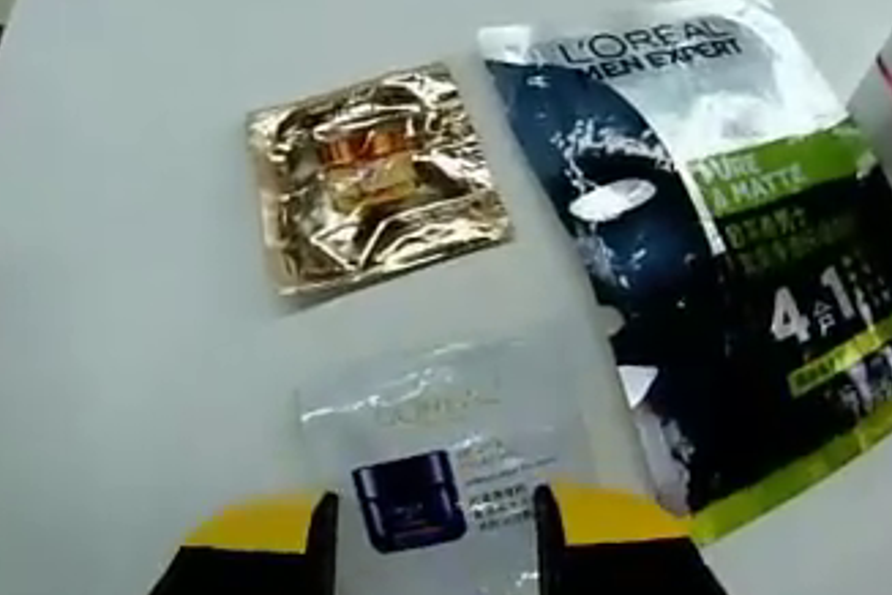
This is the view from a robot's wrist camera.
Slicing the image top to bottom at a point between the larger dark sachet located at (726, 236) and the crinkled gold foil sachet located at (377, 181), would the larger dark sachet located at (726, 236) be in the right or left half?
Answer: Right
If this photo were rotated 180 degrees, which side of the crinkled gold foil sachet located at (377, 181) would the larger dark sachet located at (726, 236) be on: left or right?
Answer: Left
